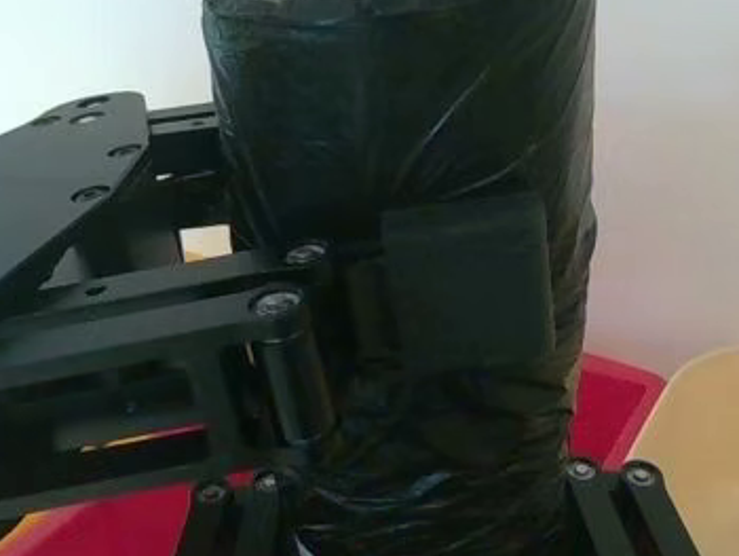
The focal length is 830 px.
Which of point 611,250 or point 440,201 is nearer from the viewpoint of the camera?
point 440,201

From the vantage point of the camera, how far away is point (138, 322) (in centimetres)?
9.6

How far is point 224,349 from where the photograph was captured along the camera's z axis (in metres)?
0.09

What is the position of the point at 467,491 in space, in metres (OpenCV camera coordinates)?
(0.013, 0.029, 0.114)

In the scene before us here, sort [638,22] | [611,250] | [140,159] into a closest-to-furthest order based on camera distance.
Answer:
1. [140,159]
2. [638,22]
3. [611,250]

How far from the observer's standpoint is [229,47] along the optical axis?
9.3 cm

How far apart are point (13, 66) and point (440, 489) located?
0.60 meters

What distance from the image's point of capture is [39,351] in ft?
0.28

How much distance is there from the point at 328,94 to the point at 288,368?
0.03m

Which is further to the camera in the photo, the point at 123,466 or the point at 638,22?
the point at 638,22

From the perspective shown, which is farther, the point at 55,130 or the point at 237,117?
the point at 55,130

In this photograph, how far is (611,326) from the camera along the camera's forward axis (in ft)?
1.45

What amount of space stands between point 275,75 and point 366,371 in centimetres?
3.8

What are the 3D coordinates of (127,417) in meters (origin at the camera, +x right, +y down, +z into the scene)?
(-0.029, 0.017, 0.102)

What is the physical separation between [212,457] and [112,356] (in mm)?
18

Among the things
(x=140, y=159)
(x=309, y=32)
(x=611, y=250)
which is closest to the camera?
(x=309, y=32)

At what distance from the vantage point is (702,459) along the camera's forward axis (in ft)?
1.21

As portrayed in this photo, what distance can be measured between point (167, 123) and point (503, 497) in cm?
8.9

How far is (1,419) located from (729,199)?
0.36 m

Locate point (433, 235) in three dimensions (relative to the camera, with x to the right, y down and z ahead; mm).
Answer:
(7, -5, 90)

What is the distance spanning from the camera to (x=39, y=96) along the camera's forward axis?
2.019ft

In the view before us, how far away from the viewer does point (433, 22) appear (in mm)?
81

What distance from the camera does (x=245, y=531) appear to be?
0.14 meters
